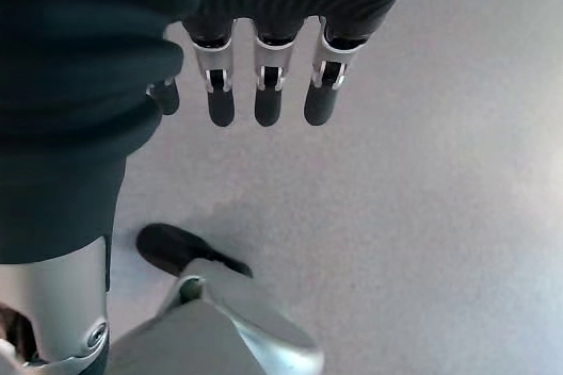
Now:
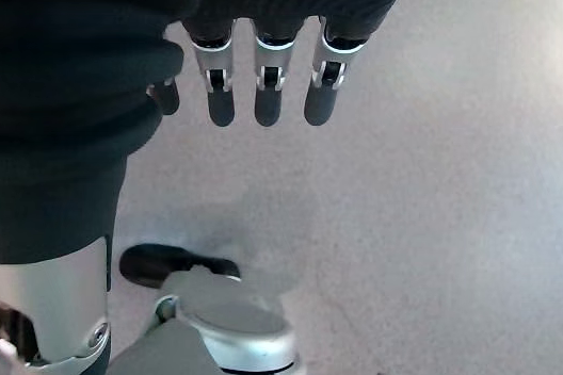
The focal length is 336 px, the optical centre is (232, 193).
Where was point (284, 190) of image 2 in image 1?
[319, 215]
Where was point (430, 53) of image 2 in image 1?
[495, 131]
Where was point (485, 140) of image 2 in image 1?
[522, 229]
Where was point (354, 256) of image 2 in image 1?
[367, 301]
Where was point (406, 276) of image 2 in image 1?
[411, 337]
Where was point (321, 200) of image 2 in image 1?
[352, 237]
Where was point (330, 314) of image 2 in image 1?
[326, 351]
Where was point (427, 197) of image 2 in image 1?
[453, 267]
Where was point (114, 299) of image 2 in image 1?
[120, 269]
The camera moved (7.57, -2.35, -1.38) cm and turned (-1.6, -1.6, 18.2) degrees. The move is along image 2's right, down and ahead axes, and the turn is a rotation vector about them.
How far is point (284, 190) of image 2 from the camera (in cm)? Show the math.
In image 1: (319, 215)
Lens distortion: small
Without the rotation = (319, 215) rotated by (1.6, 1.6, -18.2) degrees = (330, 176)
Disparity in x = 330 - 284 = 46 px
Pixels from centre = 330 - 232 = 98 px
Depth = (focal length * move right - pixels from centre * move ahead) / disparity = (336 * 7.57 - 98 * (-1.38)) / 46 = (2543.52 - (-135.24)) / 46 = 2678.76 / 46 = 58.2 cm
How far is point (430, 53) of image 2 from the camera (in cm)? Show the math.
In image 1: (495, 131)
Lens distortion: small
Without the rotation = (495, 131) rotated by (1.6, 1.6, -18.2) degrees = (477, 37)
Disparity in x = 477 - 430 = 47 px
Pixels from centre = 477 - 232 = 245 px
Depth = (focal length * move right - pixels from centre * move ahead) / disparity = (336 * 7.57 - 245 * (-1.38)) / 47 = (2543.52 - (-338.1)) / 47 = 2881.62 / 47 = 61.3 cm
